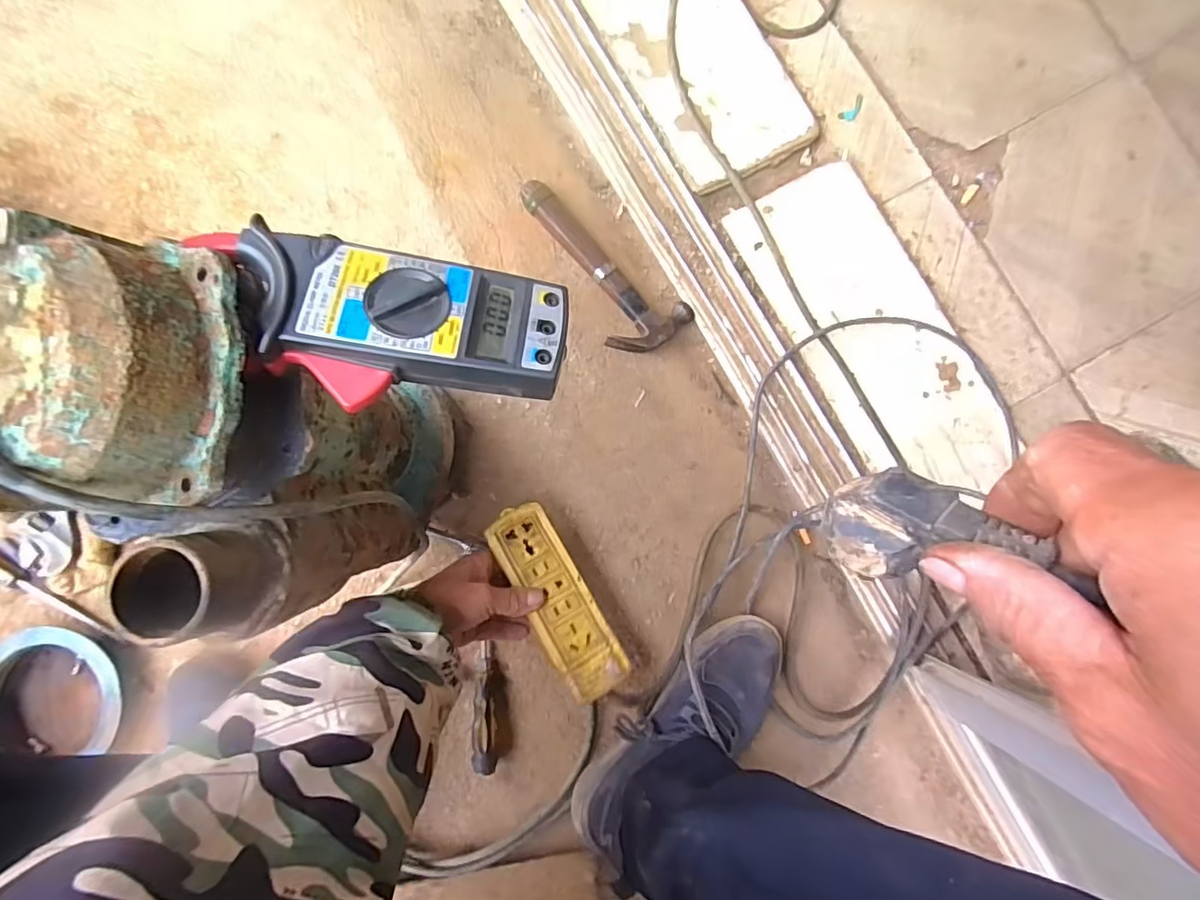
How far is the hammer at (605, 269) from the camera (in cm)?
69.1
